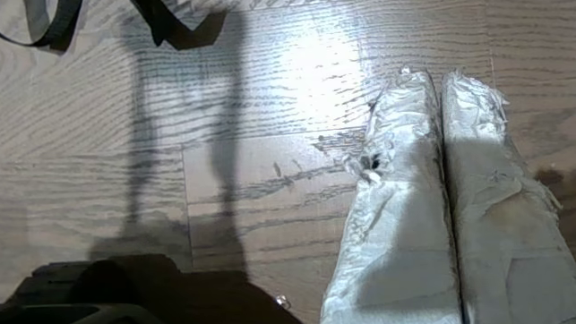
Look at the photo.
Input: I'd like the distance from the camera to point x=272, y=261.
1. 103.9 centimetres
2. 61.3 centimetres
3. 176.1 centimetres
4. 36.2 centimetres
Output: 2. 61.3 centimetres
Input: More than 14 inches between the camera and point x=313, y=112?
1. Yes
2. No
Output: 1. Yes
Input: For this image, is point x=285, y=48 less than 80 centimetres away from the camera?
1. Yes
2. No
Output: 1. Yes
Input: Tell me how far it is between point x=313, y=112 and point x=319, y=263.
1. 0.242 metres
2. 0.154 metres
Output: 2. 0.154 metres
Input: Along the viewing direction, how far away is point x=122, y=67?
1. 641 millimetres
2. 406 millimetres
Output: 1. 641 millimetres
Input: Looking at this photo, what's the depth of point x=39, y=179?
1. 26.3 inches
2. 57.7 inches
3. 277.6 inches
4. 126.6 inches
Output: 1. 26.3 inches
